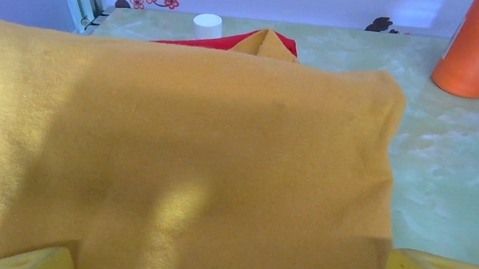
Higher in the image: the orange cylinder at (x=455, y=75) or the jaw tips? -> the orange cylinder at (x=455, y=75)
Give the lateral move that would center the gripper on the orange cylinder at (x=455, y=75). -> right 20.7 centimetres
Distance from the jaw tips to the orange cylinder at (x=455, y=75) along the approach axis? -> 21.6 centimetres
